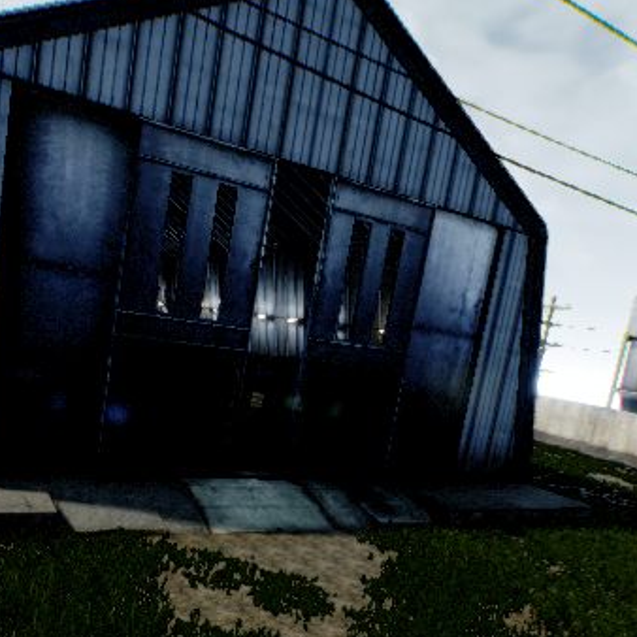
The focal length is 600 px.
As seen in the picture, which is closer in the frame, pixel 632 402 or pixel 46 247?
pixel 46 247

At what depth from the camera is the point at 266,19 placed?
65.1 feet

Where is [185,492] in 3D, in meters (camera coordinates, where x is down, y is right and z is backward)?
(5.32, -4.07, -17.50)

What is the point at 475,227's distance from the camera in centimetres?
2567

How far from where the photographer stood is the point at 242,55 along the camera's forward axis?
19.4 meters

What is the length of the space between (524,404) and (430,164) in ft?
37.9

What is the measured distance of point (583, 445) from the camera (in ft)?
157

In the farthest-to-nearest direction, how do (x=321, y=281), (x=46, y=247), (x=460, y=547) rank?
(x=321, y=281)
(x=460, y=547)
(x=46, y=247)

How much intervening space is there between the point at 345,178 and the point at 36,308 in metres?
11.2

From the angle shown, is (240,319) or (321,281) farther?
(321,281)

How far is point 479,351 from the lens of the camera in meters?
26.5

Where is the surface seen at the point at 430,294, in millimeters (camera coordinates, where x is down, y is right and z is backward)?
(-743, 4094, -24646)

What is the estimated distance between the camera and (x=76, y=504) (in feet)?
49.0

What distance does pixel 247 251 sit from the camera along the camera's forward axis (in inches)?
779

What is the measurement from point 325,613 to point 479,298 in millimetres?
16585

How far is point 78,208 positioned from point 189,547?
10151 mm

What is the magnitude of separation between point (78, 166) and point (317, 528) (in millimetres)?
12922

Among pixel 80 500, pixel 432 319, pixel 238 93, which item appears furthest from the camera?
pixel 432 319

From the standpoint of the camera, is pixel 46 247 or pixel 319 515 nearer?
pixel 46 247

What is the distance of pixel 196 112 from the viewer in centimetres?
1867

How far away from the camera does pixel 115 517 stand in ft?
49.0

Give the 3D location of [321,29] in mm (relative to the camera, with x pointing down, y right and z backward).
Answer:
(-8998, -148, -20982)

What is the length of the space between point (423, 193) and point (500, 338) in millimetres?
7328
